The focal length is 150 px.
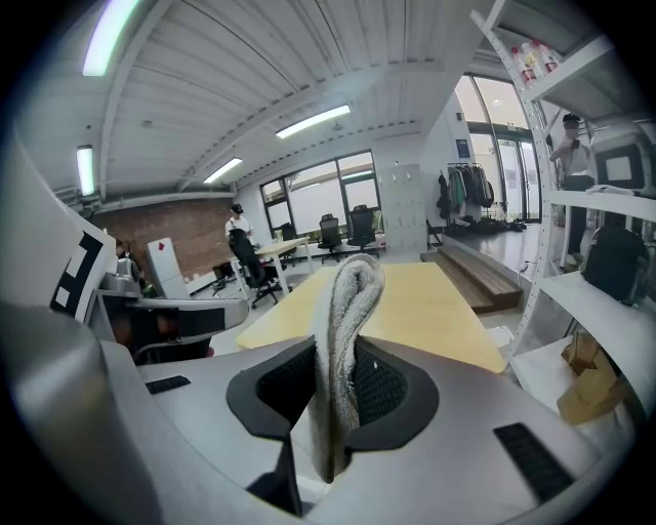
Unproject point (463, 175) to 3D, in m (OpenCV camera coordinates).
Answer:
(2.594, -1.741, 2.330)

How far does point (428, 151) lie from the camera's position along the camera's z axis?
8.936 feet

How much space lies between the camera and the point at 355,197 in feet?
12.767

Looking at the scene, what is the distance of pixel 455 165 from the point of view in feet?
8.134

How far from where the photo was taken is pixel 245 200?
4466 millimetres

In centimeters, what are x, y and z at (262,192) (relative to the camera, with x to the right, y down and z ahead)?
(-236.5, -228.8, 453.2)

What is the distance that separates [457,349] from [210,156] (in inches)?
154.58

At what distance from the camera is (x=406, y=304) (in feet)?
1.332

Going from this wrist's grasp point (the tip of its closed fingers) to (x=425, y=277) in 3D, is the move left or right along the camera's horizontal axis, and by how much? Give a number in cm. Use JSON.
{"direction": "right", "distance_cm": 35.2}

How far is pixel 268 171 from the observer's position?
388.2 centimetres

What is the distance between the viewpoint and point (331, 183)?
12.974 ft

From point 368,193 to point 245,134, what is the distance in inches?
117.87

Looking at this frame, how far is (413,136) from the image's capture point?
8.978 ft

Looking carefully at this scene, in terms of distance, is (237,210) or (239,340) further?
(237,210)

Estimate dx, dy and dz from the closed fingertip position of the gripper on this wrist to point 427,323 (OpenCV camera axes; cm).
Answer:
(22.0, 8.8, 20.3)

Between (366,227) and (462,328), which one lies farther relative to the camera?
(366,227)

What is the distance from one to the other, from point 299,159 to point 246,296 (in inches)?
139.18

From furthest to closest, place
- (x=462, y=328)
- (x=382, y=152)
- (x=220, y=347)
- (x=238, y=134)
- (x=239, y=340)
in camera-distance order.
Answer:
1. (x=382, y=152)
2. (x=238, y=134)
3. (x=220, y=347)
4. (x=239, y=340)
5. (x=462, y=328)

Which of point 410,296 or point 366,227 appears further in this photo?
point 366,227

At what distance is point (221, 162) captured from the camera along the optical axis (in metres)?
2.698

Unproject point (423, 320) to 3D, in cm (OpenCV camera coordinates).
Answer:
(21.0, 13.8, 32.4)

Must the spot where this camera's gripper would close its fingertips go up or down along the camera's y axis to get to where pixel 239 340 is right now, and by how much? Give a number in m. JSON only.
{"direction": "down", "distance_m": 0.155}

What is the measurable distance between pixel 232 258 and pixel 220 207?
330.3 cm

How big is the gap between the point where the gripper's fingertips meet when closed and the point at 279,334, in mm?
315

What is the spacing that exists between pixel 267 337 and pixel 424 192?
389.0cm

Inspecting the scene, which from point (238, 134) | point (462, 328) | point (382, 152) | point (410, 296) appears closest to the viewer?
point (462, 328)

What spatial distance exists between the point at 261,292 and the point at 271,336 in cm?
222.9
